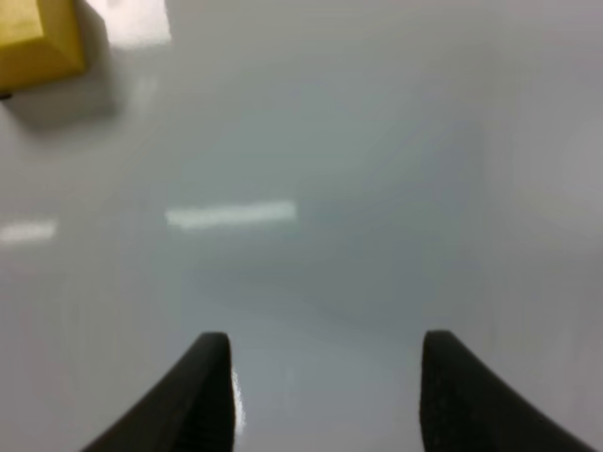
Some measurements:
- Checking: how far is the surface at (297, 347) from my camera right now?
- about 25.3 cm
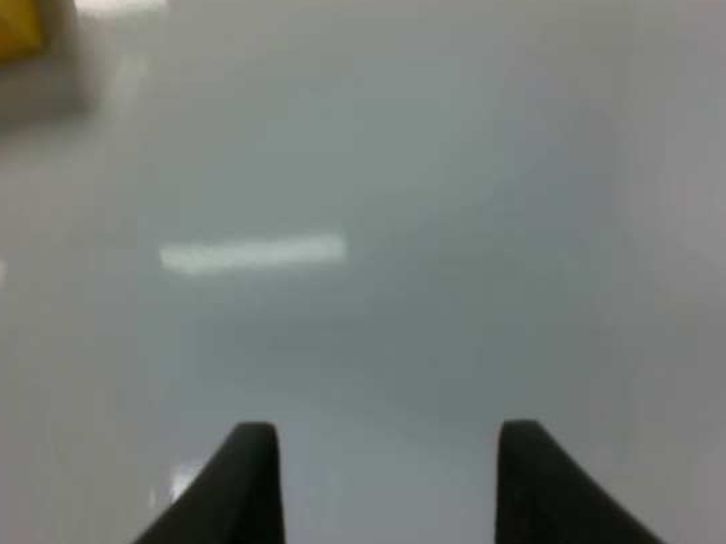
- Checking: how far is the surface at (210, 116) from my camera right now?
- about 25.3 cm
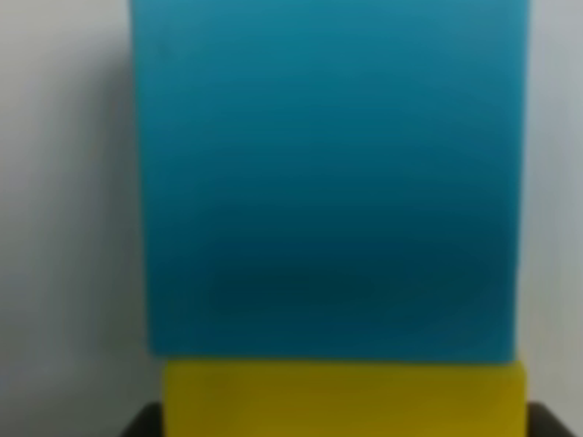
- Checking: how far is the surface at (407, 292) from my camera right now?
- about 9.5 cm
